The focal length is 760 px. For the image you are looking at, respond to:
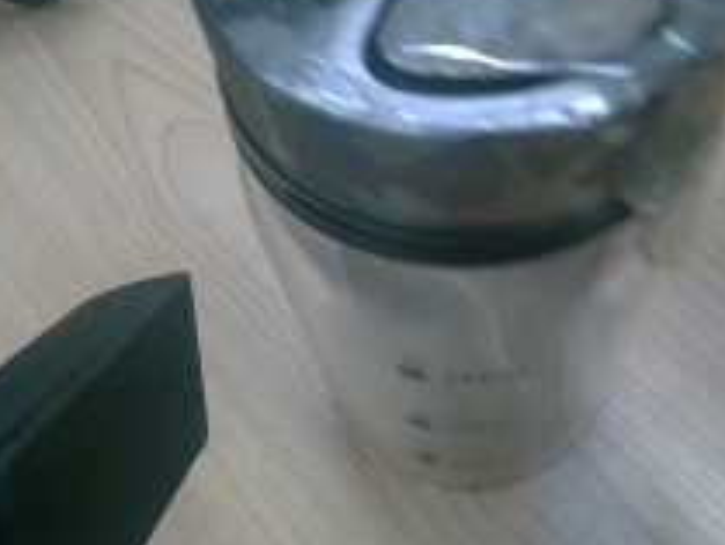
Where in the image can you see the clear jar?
(473, 307)

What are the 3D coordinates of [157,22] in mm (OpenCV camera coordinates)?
(-57, -70, 220)

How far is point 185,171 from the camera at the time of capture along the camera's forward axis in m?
0.191

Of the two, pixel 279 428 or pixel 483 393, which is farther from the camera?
pixel 279 428

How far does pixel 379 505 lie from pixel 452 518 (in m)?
0.013

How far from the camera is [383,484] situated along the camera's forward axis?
14.0cm

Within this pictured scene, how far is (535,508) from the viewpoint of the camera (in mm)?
133

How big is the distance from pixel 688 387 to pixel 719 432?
1.0 centimetres

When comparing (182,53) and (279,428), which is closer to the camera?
(279,428)

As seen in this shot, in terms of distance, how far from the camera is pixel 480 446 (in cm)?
12.0

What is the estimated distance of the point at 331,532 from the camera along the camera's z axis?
0.137 metres

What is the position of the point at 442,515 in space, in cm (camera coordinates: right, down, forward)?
(1.5, 4.4, 13.6)

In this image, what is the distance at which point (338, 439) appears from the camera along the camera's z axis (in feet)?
0.479

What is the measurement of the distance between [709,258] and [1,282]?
0.519 ft

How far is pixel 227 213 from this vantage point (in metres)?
0.182

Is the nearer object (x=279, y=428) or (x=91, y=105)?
(x=279, y=428)

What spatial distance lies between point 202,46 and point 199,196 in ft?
0.168

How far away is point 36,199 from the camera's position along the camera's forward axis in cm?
19.6
